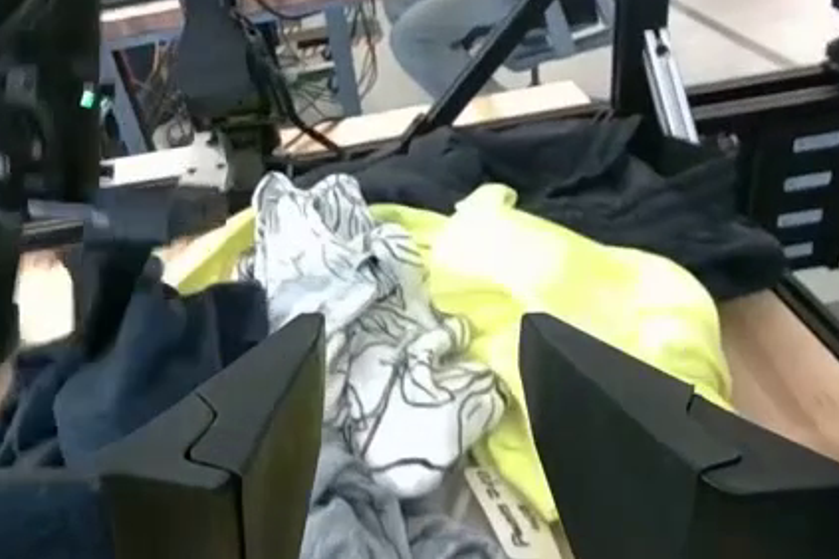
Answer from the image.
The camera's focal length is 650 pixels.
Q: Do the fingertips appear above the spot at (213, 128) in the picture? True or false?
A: False.
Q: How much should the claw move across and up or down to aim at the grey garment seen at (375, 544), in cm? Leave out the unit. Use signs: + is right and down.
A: (-1.0, 15.6)
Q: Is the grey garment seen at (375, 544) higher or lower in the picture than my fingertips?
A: Lower.
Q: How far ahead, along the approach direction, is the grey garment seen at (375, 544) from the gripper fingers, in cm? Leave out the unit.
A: 10.9
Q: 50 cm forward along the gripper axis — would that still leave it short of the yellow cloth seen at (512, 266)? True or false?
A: False.
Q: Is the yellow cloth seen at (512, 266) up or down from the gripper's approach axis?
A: down
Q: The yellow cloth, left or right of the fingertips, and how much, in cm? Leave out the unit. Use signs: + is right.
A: 6.0
